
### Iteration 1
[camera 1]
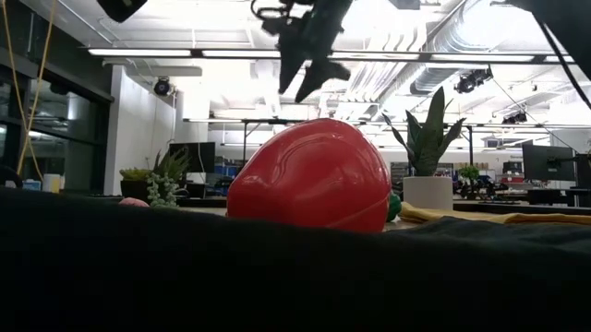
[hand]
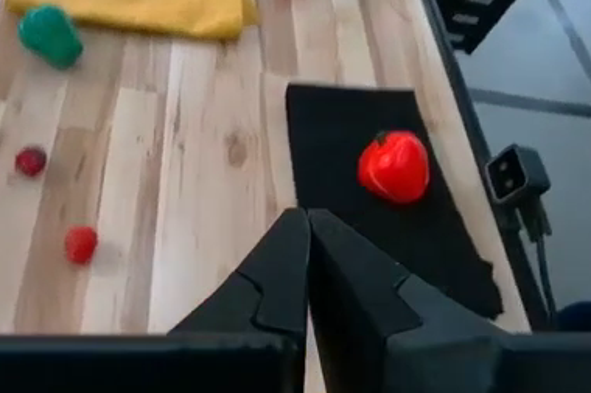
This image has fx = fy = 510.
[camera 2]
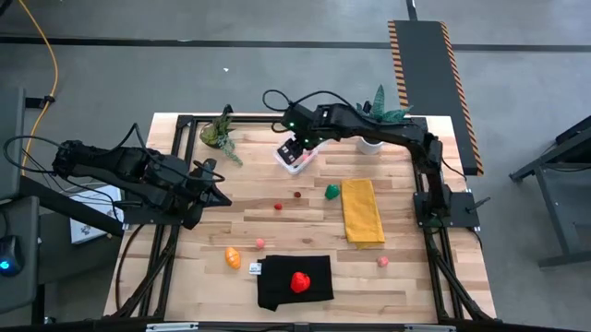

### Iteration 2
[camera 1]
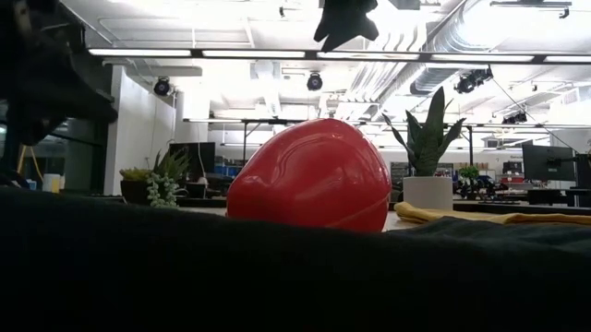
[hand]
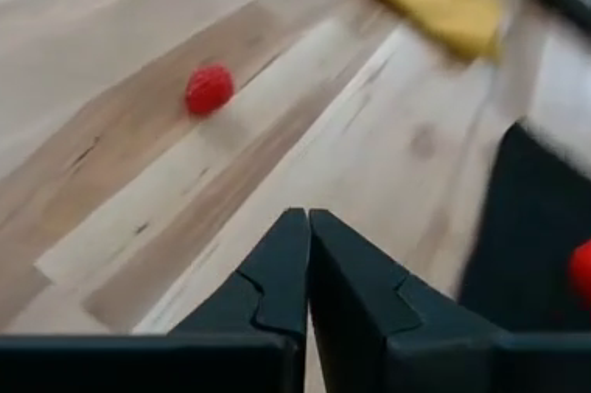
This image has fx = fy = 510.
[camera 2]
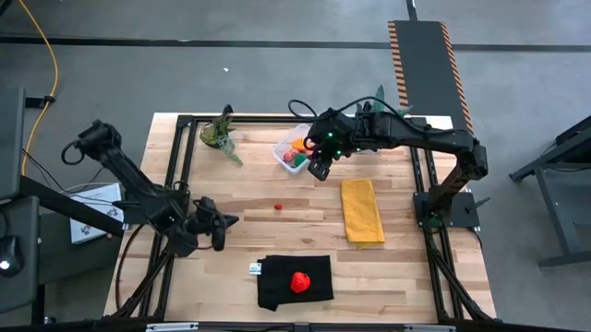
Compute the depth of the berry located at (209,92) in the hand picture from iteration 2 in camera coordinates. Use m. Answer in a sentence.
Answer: I'd estimate 0.256 meters.
